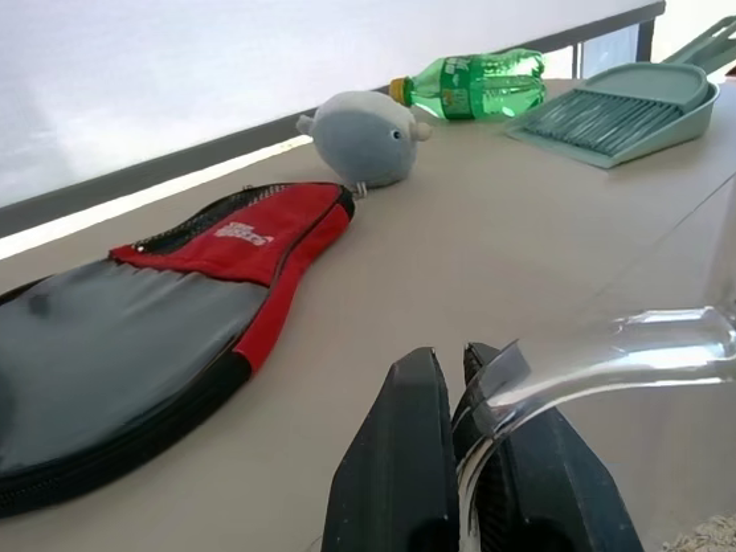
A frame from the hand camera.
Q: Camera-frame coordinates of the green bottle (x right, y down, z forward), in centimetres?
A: 7.8, -24.4, 52.9
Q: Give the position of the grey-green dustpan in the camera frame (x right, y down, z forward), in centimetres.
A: 19.1, -18.3, 44.2
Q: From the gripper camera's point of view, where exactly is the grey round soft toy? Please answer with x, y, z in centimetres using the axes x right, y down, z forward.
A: -2.6, -14.0, 39.5
